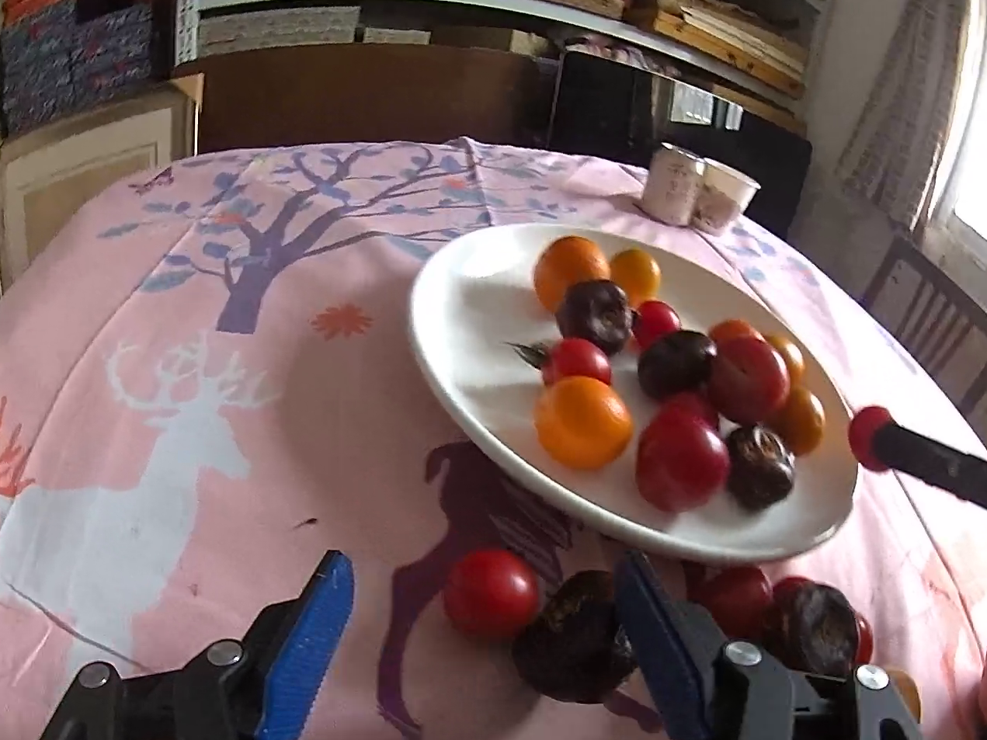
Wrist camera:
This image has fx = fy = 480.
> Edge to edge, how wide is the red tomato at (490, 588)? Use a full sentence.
The red tomato at (490, 588) is approximately 1.1 inches in width.
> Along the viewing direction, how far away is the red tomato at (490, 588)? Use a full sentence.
The scene depth at the red tomato at (490, 588) is 5.3 inches.
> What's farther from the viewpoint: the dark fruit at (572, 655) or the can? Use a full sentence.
Between the can and the dark fruit at (572, 655), the one that lies farther from the camera is the can.
